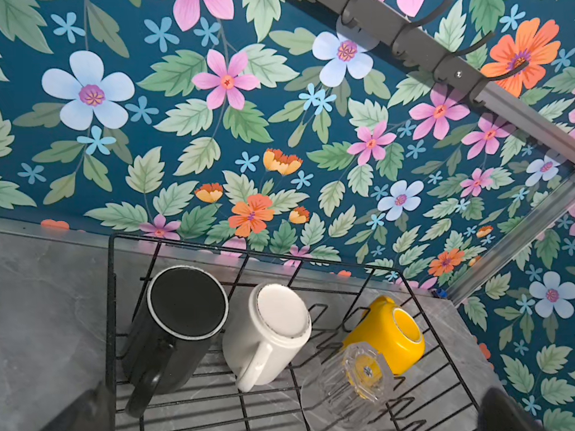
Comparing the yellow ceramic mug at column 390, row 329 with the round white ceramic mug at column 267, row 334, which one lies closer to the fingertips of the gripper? the round white ceramic mug
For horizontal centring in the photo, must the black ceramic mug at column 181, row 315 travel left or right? right
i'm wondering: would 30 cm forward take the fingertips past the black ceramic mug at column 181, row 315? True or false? true
